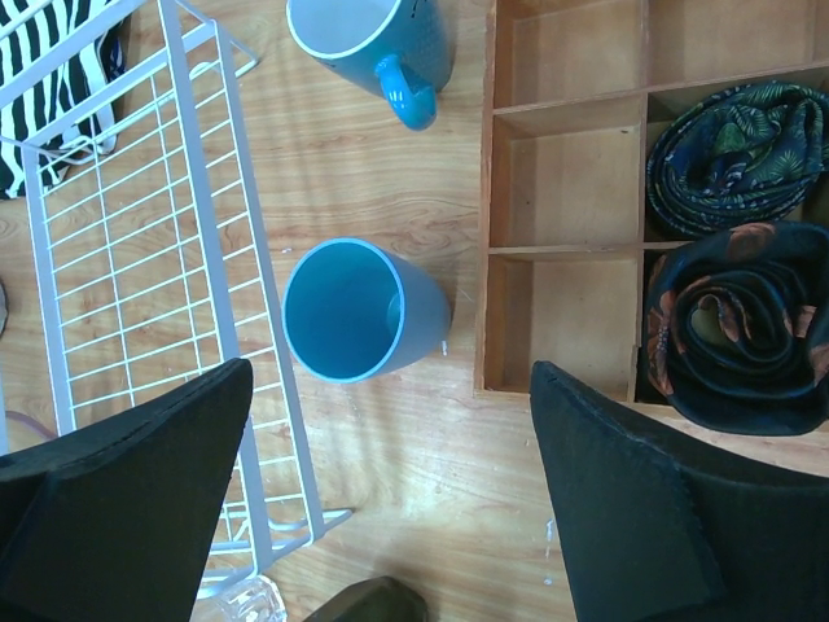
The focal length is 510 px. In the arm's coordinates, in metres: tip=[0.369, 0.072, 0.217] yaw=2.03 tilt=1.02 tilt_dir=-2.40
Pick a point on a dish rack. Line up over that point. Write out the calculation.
Dish rack: at (153, 268)
Going straight down, the gripper lands at: (528, 363)
Gap right in the picture ≈ -0.359 m
Gap up in the picture ≈ 0.089 m
Picture right, in the arm's axes = (cos(yaw), sin(yaw)) = (cos(2.03), sin(2.03)) = (-0.443, 0.896)
Picture up, in the arm's axes = (-sin(yaw), cos(yaw)) = (-0.896, -0.443)
Move = gap right × picture right + gap up × picture up = -0.359 × (-0.443, 0.896) + 0.089 × (-0.896, -0.443) = (0.079, -0.361) m
New position = tip + move = (0.369, 0.072) + (0.079, -0.361) = (0.448, -0.289) m
Length of the move = √(0.079² + (-0.361)²) = 0.370 m
Lined up already (within 0.02 m)? 0.370 ≥ 0.02, so no
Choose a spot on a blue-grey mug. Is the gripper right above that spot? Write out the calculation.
Blue-grey mug: at (386, 46)
Going straight down, the gripper lands at: (528, 363)
Gap right in the picture ≈ -0.055 m
Gap up in the picture ≈ 0.178 m
Picture right, in the arm's axes = (cos(yaw), sin(yaw)) = (cos(2.03), sin(2.03)) = (-0.443, 0.896)
Picture up, in the arm's axes = (-sin(yaw), cos(yaw)) = (-0.896, -0.443)
Move = gap right × picture right + gap up × picture up = -0.055 × (-0.443, 0.896) + 0.178 × (-0.896, -0.443) = (-0.135, -0.128) m
New position = tip + move = (0.369, 0.072) + (-0.135, -0.128) = (0.234, -0.056) m
Length of the move = √((-0.135)² + (-0.128)²) = 0.186 m
Lined up (within 0.02 m)? 0.186 ≥ 0.02, so no
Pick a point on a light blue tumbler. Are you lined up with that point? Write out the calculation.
Light blue tumbler: at (364, 314)
Going straight down, the gripper lands at: (528, 363)
Gap right in the picture ≈ -0.107 m
Gap up in the picture ≈ 0.034 m
Picture right, in the arm's axes = (cos(yaw), sin(yaw)) = (cos(2.03), sin(2.03)) = (-0.443, 0.896)
Picture up, in the arm's axes = (-sin(yaw), cos(yaw)) = (-0.896, -0.443)
Move = gap right × picture right + gap up × picture up = -0.107 × (-0.443, 0.896) + 0.034 × (-0.896, -0.443) = (0.017, -0.111) m
New position = tip + move = (0.369, 0.072) + (0.017, -0.111) = (0.386, -0.039) m
Length of the move = √(0.017² + (-0.111)²) = 0.112 m
Lined up (within 0.02 m)? 0.112 ≥ 0.02, so no
